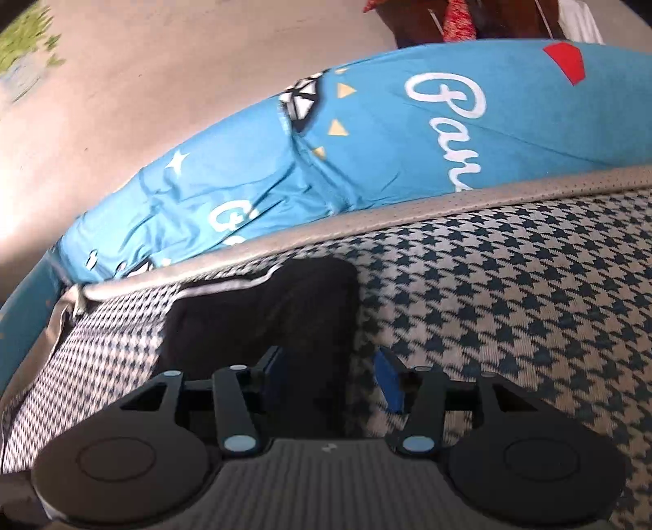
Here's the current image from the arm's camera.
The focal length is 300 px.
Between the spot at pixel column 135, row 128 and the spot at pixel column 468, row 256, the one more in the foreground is the spot at pixel column 468, row 256.
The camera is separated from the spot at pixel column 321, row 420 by 6.8 in.
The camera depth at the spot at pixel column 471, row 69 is 9.4 in.
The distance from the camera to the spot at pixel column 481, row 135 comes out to 10.5 in.
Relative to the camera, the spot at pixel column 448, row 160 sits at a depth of 11.5 in.
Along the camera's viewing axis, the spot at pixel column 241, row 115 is 13.2 in out.
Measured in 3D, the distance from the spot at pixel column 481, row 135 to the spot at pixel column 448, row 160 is 1.9 in.
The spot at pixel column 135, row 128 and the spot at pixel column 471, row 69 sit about 36.5 in from each other.
